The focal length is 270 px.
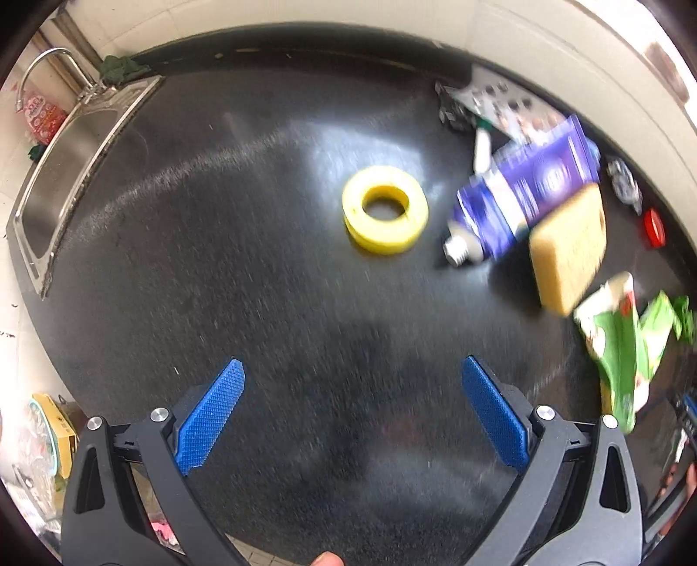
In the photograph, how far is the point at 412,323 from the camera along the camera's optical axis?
0.560ft

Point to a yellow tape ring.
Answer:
(384, 208)

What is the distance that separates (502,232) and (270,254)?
0.530ft

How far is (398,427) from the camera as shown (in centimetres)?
15.6

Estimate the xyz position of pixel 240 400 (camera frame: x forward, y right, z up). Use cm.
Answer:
(16.1, -7.5, -8.2)

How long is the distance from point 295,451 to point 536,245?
210 millimetres

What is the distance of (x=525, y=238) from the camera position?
18.1 cm

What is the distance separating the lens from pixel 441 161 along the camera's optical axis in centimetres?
19.8

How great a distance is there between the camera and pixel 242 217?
0.191m

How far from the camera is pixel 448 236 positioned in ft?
0.601

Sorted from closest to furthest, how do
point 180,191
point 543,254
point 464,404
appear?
point 543,254 → point 464,404 → point 180,191

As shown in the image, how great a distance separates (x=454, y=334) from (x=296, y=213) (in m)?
0.141

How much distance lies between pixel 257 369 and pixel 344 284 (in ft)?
0.273

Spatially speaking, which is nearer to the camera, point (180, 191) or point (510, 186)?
point (510, 186)

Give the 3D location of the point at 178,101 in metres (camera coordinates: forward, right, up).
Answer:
(0.237, -0.224, 0.238)

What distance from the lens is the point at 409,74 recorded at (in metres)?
0.226

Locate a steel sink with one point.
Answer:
(65, 174)

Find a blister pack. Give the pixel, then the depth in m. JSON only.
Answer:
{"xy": [492, 102], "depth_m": 0.185}

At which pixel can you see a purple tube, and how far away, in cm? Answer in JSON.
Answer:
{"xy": [523, 196], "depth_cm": 14.3}

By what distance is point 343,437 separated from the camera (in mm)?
155

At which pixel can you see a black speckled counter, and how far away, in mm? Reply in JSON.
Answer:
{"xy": [262, 270], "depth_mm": 181}

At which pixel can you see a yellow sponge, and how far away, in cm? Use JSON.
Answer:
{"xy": [569, 248], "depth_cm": 13.0}

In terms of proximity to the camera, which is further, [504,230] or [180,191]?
[180,191]
